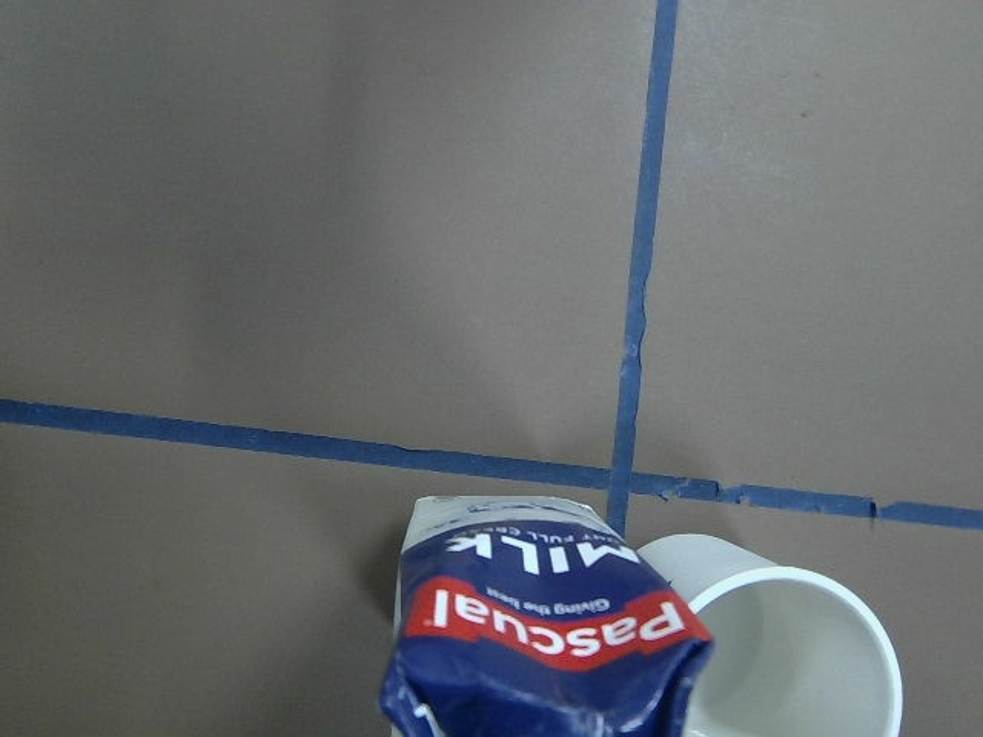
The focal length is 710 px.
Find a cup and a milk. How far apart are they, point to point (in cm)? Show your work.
Cup: pixel (785, 653), depth ~ 30.0 cm
Milk: pixel (546, 639), depth ~ 16.2 cm
Gap across the image ~ 12.5 cm
Depth gap = 30.0 - 16.2 = 13.8 cm
Distance = sqrt(gap across the image**2 + depth gap**2) = sqrt(12.5**2 + 13.8**2) = 18.6 cm
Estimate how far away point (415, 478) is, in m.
0.32
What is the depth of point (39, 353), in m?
0.30
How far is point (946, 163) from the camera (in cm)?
35.2
